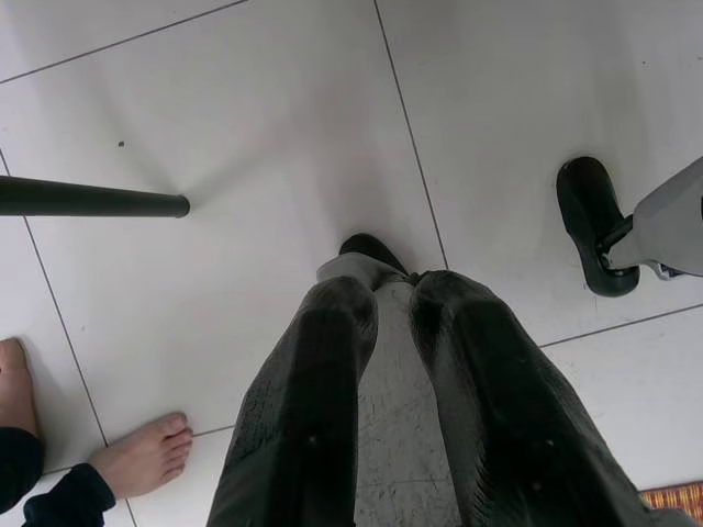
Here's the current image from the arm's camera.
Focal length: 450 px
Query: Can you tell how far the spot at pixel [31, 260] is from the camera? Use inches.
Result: 26.1 inches
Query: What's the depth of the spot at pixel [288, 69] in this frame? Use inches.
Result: 23.1 inches
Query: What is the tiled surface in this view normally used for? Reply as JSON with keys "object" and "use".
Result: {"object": "tiled floor", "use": "walking and standing on"}
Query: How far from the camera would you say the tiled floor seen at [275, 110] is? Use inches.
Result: 23.5 inches
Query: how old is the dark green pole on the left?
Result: Can't tell its age from a photo.
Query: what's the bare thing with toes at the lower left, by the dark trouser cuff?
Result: A person's bare foot.
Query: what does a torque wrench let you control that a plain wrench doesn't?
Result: How tightly the fastener is turned.
